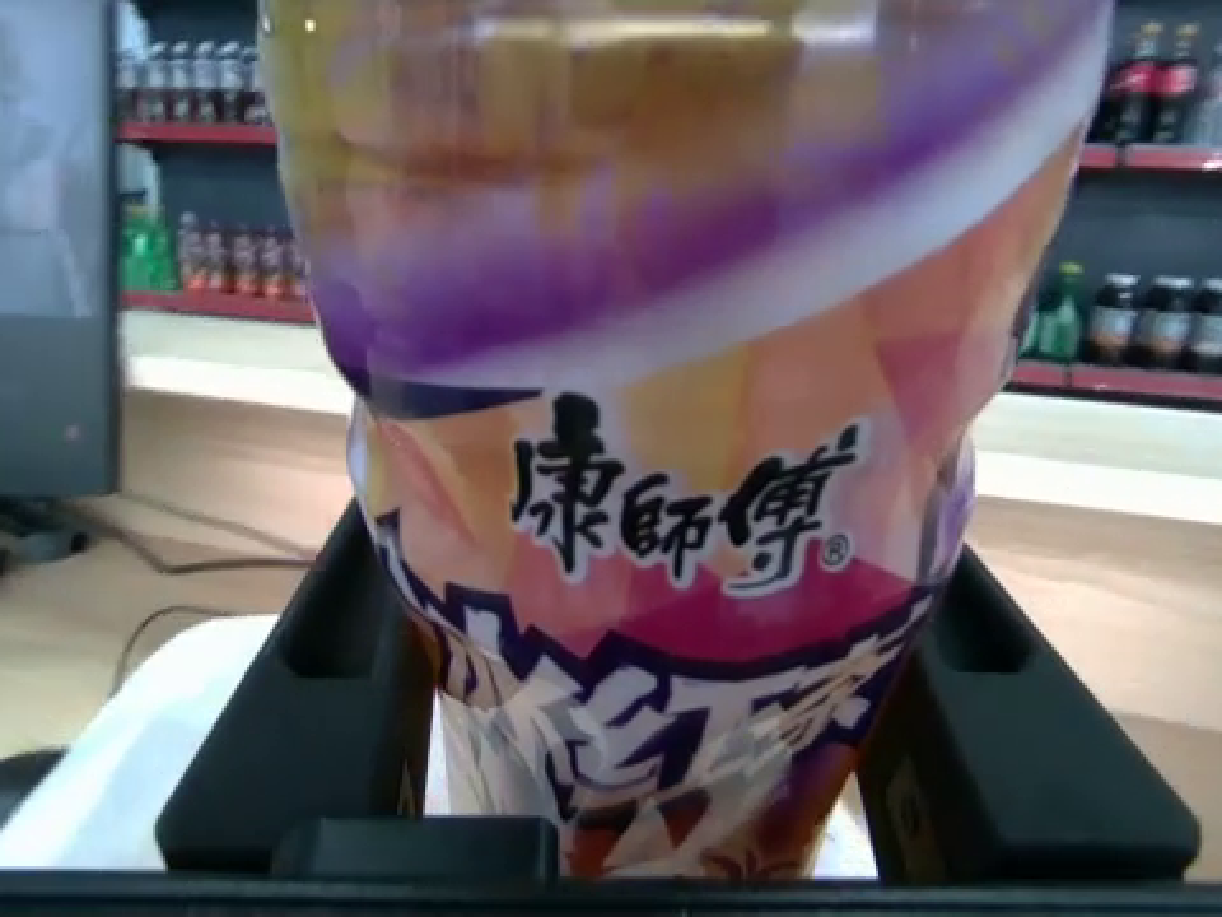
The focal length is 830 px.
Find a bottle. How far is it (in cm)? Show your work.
Position in the image: (1116, 296)
Edge pixels: (1106, 362), (1120, 274)
Apparent size = √((1120 - 1106)² + (362 - 274)²) = 89 px
Actual size ≈ 19.2 cm
Distance = focal length × actual size / apparent size = 830 × 19.2 / 89 = 179.1 cm
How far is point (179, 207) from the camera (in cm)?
206.6
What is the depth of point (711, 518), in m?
0.064
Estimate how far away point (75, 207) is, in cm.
46.9
